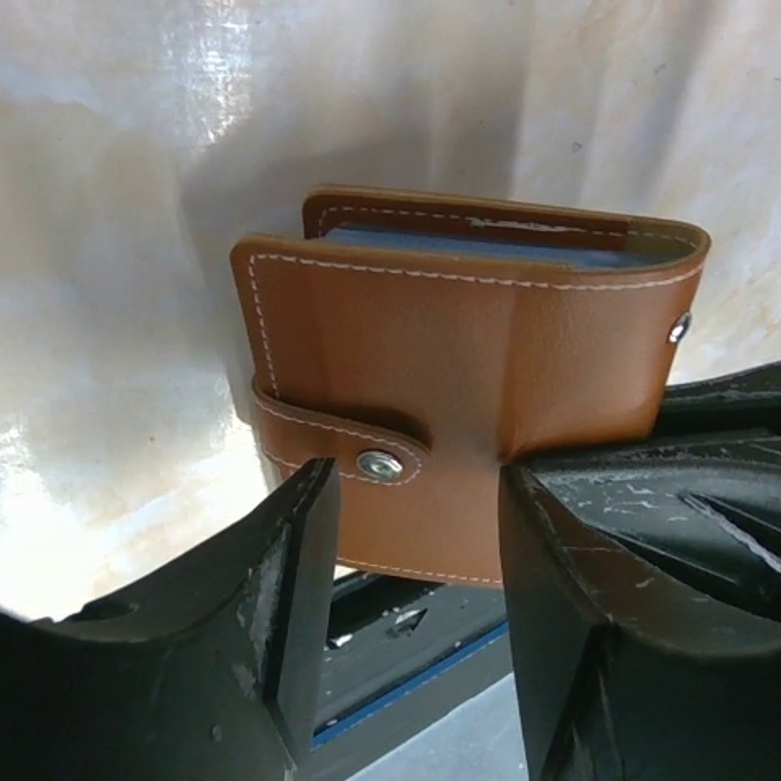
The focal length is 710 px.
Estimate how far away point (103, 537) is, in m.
0.156
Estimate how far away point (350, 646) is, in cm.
25.8
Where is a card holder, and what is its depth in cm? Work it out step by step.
Pixel: (446, 358)
Endpoints: (256, 366), (655, 412)
Apparent span = sqrt((655 - 256)^2 + (412 - 366)^2) = 402 px
Actual span ≈ 7.9 cm
Distance = focal length * actual span / apparent span = 710 * 7.9 / 402 = 14.0 cm
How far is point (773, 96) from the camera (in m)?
0.207
